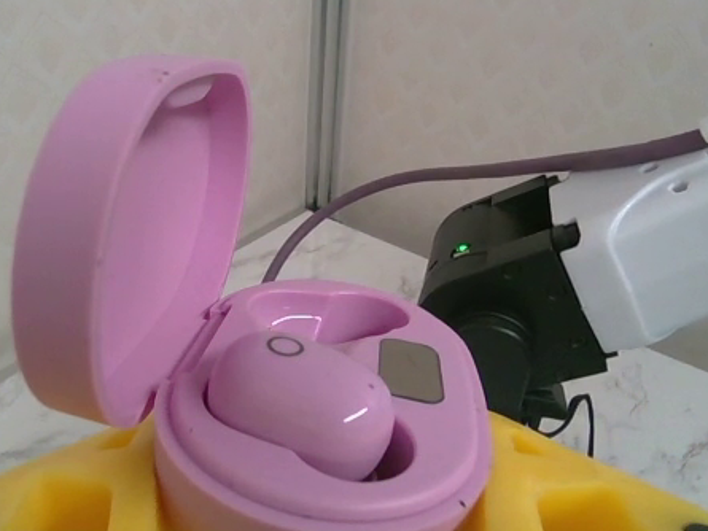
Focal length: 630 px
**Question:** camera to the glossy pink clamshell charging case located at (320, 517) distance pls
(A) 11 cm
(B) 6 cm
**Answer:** B

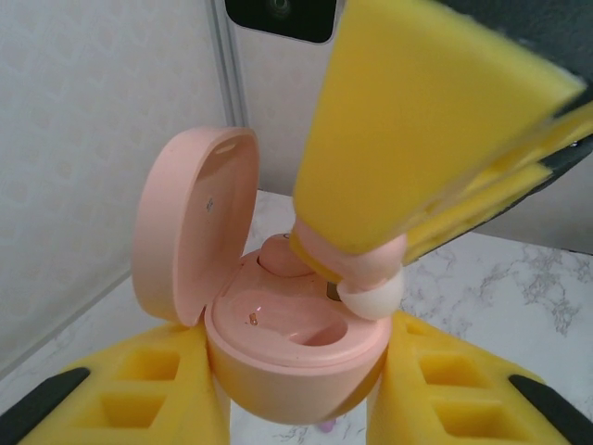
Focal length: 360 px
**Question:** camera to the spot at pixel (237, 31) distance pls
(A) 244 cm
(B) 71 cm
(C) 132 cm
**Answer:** B

